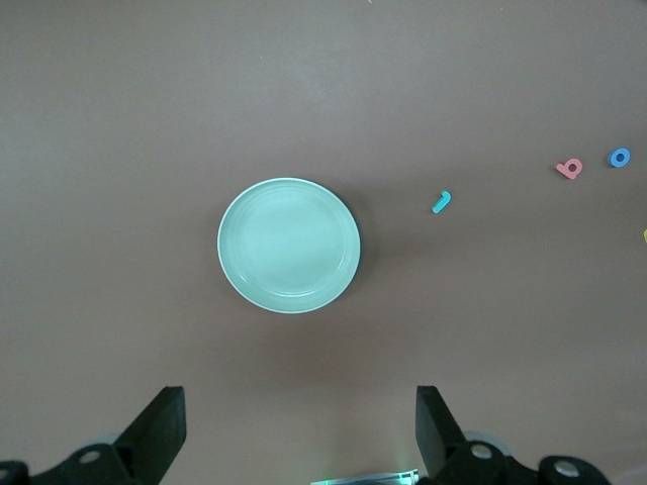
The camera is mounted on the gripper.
Q1. From where this photo was taken, how far away is the green plate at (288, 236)?
A1. Around 55.8 centimeters

Q2. What is the lateral distance, with direction, from the gripper tips to the green plate?
A2. Left: 4.4 centimeters

Q3. Which direction, up or down in its own view, must the hand go to point right at the green plate?
A3. Up

